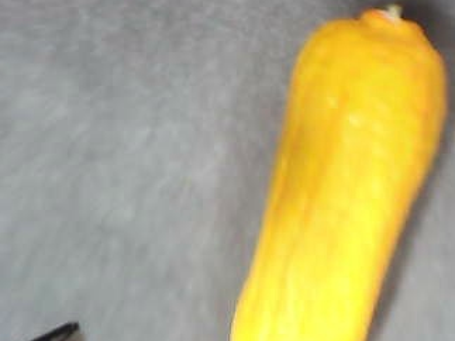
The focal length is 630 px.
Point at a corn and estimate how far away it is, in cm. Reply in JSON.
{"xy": [333, 237], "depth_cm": 16.7}
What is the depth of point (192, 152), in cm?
21.0
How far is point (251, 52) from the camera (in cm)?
20.2
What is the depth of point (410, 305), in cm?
20.4
